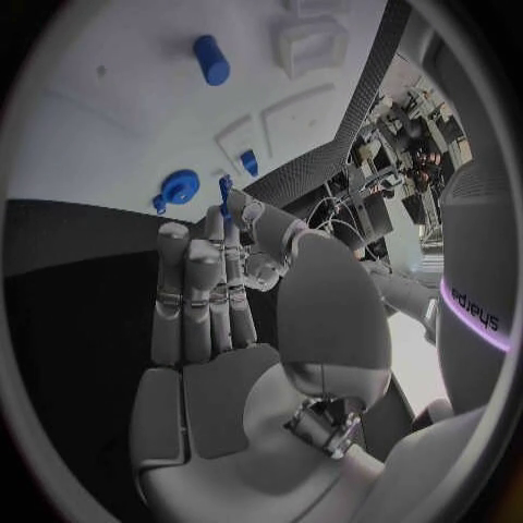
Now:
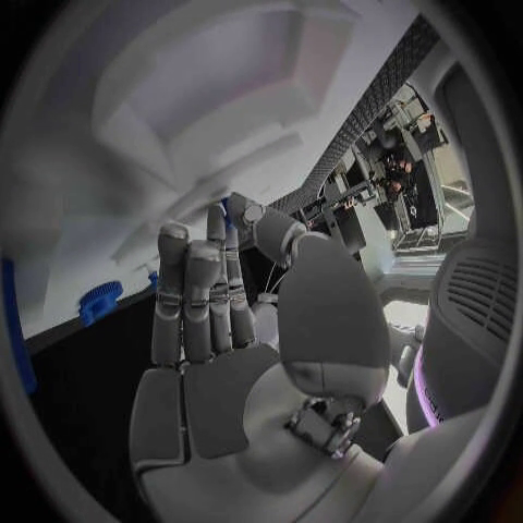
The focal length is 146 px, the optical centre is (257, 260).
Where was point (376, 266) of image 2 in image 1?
[403, 261]
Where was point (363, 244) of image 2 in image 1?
[390, 229]
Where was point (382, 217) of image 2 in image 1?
[410, 210]
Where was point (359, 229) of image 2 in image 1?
[385, 213]
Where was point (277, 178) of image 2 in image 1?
[319, 118]
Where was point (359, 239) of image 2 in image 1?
[385, 223]
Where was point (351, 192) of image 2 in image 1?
[377, 176]
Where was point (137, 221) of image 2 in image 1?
[246, 109]
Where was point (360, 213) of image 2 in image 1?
[387, 205]
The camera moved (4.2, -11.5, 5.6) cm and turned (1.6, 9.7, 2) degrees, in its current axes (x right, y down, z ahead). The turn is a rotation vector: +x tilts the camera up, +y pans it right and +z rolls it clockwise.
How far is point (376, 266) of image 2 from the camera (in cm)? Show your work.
Match in image 1: (403, 261)
Lens distortion: too large to triangulate
Estimated depth ~ 269.1 cm
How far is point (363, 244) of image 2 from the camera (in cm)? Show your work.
Match in image 1: (390, 229)
Lens distortion: too large to triangulate
Estimated depth ~ 102.7 cm
